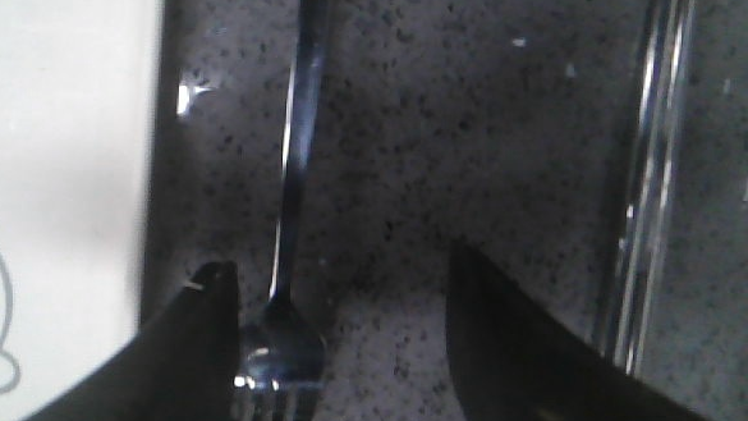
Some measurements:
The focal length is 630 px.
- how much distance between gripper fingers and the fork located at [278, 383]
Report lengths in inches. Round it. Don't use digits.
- Two inches.
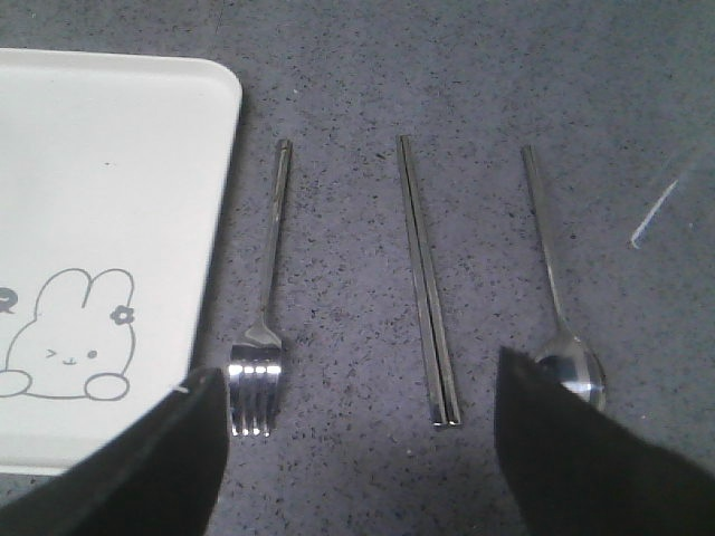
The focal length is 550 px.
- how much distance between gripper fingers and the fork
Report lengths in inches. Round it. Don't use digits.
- Seven inches.
